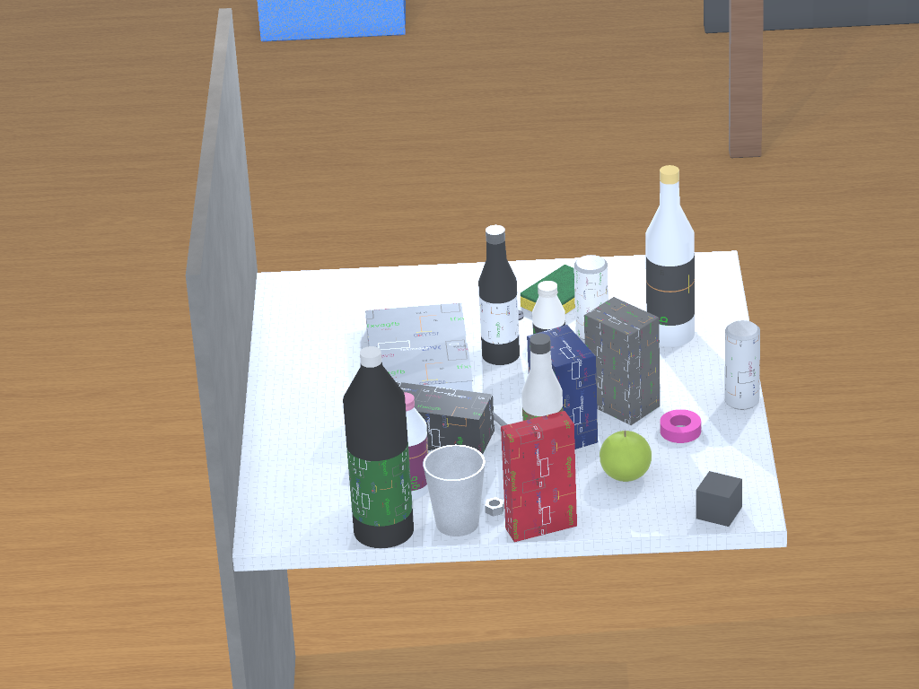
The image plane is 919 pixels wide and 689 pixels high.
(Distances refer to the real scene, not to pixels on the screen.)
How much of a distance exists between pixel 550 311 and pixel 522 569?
1129mm

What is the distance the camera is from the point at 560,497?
4.20 meters

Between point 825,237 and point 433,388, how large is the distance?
2235 mm

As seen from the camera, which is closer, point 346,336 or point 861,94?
point 346,336

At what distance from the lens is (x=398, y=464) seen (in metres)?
4.15

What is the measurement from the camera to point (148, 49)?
24.234 ft

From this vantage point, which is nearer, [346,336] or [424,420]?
[424,420]

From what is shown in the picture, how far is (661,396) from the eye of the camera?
450.7cm

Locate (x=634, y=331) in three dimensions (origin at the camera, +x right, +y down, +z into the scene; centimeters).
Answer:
(26.1, -1.9, 436.3)

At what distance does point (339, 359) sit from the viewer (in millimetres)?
4635

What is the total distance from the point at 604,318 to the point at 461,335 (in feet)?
1.00

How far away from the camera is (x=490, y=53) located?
7284 mm

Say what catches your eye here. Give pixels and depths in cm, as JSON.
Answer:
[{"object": "can", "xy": [589, 287], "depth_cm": 458.4}, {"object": "box", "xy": [625, 359], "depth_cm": 438.4}]

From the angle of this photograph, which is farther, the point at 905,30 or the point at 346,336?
the point at 905,30

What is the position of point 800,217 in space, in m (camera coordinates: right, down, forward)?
(0.765, -0.285, 6.551)

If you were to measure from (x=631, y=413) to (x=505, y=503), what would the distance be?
1.057ft

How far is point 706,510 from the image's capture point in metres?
4.22

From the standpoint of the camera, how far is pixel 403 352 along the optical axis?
4579 mm
